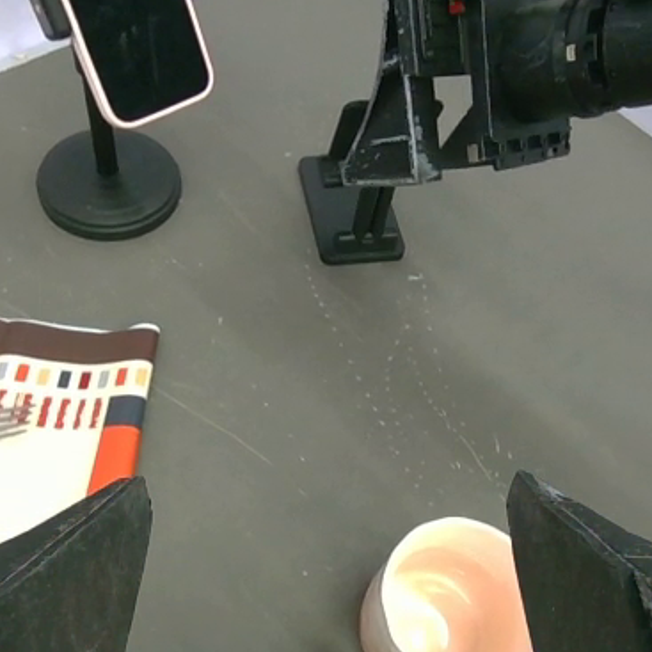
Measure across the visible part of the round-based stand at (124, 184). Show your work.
True size ≈ 10.9 cm
Edges: (38, 184), (180, 184)
Apparent size = 180 - 38 = 142 px
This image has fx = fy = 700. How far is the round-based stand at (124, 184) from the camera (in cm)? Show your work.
Distance = focal length × true size / apparent size = 700 × 10.9 / 142 = 53.7 cm
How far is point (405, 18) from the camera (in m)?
0.334
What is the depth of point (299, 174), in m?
0.596
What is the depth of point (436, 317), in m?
0.544
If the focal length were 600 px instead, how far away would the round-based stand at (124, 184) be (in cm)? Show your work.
Distance = focal length × true size / apparent size = 600 × 10.9 / 142 = 46.1 cm
